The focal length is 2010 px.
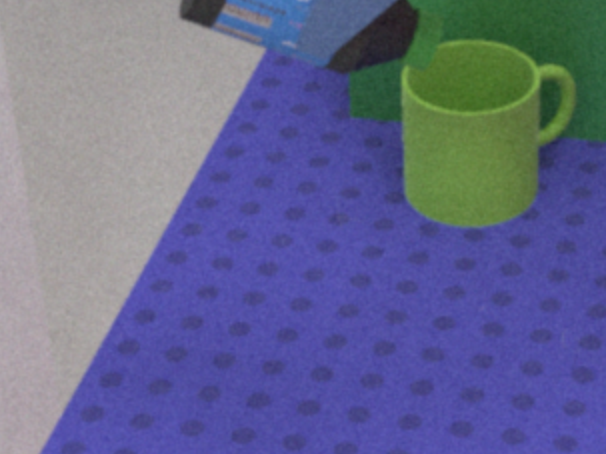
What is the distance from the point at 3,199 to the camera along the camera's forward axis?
6.574 feet

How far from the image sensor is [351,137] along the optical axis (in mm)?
1435

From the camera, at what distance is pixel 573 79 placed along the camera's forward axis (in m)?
1.39

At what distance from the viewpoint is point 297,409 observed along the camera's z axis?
1.21 metres

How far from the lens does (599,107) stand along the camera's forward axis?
4.583 feet

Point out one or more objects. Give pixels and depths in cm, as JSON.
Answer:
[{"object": "mug", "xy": [477, 149], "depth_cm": 130.3}]

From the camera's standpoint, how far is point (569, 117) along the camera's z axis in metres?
1.38
